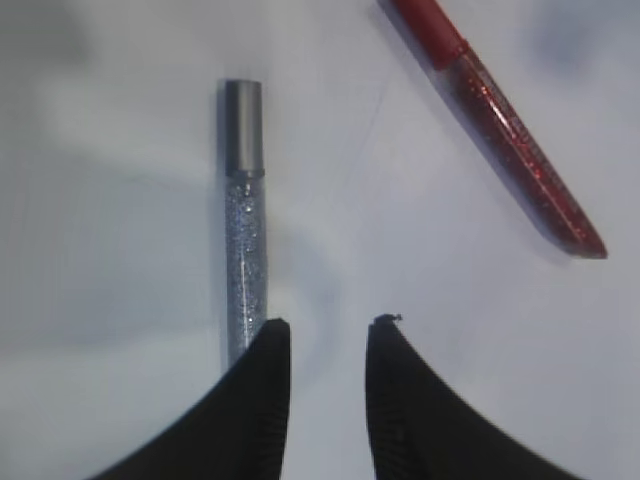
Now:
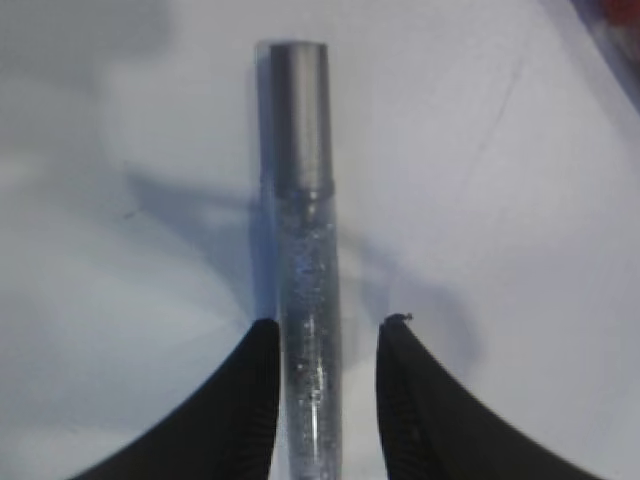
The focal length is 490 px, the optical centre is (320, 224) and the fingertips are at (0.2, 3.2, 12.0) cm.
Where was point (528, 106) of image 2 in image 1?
[390, 119]
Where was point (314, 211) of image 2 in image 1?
[250, 187]
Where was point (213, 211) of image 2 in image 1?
[183, 182]
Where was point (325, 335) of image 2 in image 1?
[257, 271]
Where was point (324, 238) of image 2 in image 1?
[257, 204]
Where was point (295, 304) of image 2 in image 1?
[235, 249]
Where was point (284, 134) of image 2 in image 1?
[232, 135]
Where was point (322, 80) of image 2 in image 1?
[257, 104]
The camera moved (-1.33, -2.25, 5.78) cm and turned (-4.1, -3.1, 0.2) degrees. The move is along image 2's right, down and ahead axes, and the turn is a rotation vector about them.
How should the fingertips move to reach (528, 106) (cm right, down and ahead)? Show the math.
In image 1: (390, 119)
Lens distortion: small
Without the rotation = (390, 119) rotated by (4.1, 3.1, -0.2) degrees = (418, 80)
Disparity in x = 418 - 528 = -110 px
Pixels from centre = 418 - 320 = 98 px
Depth = (focal length * move right - pixels from centre * move ahead) / disparity = (490 * (-1.33) - 98 * 5.78) / (-110) = (-651.7 - 566.44) / (-110) = -1218.14 / (-110) = 11.1 cm
Right of the camera = (x - centre x) * depth / focal length = (528 - 320) * 11.1 / 490 = 4.7 cm
Down from the camera = (y - centre y) * depth / focal length = (106 - 224) * 11.1 / 490 = -2.7 cm
From the fingertips = (right, down, depth) - fingertips = (4.7, -2.7, 11.1) - (0.2, 3.2, 12.0) = (4.5, -5.9, -0.9) cm
Would closing now pinch that exact spot? no
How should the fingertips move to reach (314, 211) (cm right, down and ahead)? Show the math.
In image 1: (250, 187)
Lens distortion: small
Without the rotation = (250, 187) rotated by (4.1, 3.1, -0.2) degrees = (276, 152)
Disparity in y = 152 - 211 = -59 px
Pixels from centre = 152 - 224 = -72 px
Depth = (focal length * move down - pixels from centre * move ahead) / disparity = (490 * (-2.25) - (-72) * 5.78) / (-59) = (-1102.5 - (-416.16)) / (-59) = -686.34 / (-59) = 11.6 cm
Right of the camera = (x - centre x) * depth / focal length = (314 - 320) * 11.6 / 490 = -0.1 cm
Down from the camera = (y - centre y) * depth / focal length = (211 - 224) * 11.6 / 490 = -0.3 cm
From the fingertips = (right, down, depth) - fingertips = (-0.1, -0.3, 11.6) - (0.2, 3.2, 12.0) = (-0.3, -3.5, -0.4) cm
Would closing now pinch that exact spot? no
